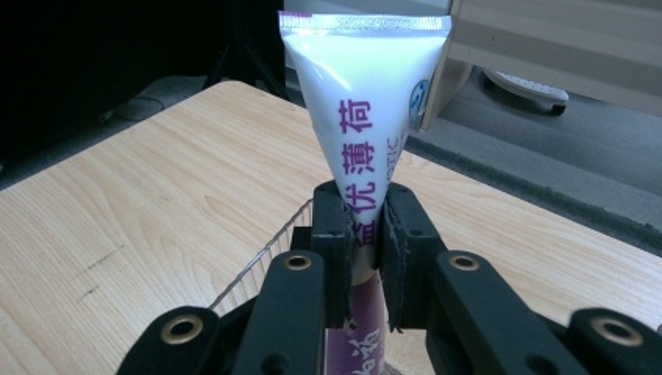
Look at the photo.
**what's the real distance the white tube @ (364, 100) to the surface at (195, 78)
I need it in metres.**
roughly 1.838 metres

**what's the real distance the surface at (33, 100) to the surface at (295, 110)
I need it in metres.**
roughly 1.216 metres

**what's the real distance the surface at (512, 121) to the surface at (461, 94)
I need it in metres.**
roughly 0.283 metres

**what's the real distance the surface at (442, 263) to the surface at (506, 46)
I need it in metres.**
roughly 1.266 metres

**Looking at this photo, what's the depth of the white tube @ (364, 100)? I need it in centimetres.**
It's roughly 8.1 centimetres from the lens.

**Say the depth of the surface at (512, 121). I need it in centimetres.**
Roughly 151.2 centimetres from the viewpoint.

